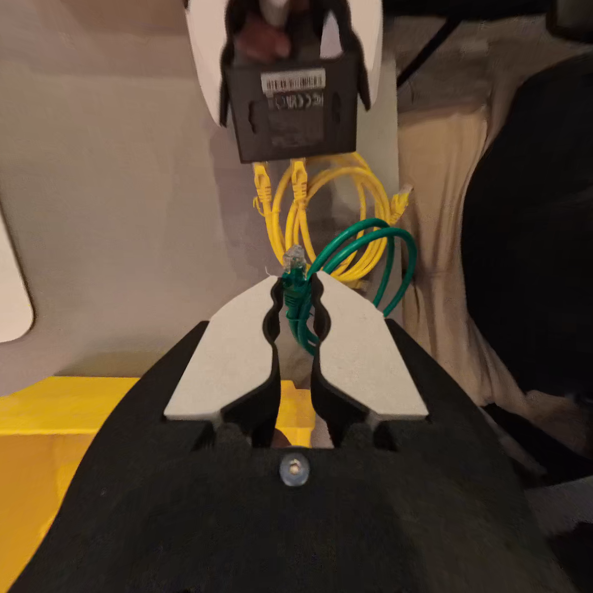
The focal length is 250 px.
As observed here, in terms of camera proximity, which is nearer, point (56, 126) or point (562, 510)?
point (56, 126)

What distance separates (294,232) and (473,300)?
0.817ft

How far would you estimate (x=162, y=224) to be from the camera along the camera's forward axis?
0.261 meters

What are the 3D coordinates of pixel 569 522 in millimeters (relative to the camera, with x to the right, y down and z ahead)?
(317, 263, 289)

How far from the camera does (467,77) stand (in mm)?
951

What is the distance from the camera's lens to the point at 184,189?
25.9 centimetres

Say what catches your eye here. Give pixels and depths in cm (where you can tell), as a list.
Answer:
- green cord (294, 290)
- switch (293, 109): 16.2 cm

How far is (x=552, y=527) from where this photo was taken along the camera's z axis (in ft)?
0.943

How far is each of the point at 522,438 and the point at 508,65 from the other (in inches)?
52.50

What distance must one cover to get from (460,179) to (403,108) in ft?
0.412

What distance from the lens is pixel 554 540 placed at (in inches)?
11.30

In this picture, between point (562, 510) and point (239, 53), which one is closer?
point (239, 53)

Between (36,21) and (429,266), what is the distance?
0.473 meters

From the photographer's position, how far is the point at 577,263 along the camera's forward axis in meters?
0.208

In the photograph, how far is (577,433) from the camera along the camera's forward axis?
46.5 cm

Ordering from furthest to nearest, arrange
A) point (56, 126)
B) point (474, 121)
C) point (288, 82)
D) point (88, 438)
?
point (474, 121), point (88, 438), point (56, 126), point (288, 82)

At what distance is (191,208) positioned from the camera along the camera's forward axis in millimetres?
262

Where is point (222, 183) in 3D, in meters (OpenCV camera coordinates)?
(-0.078, -0.119, 0.263)
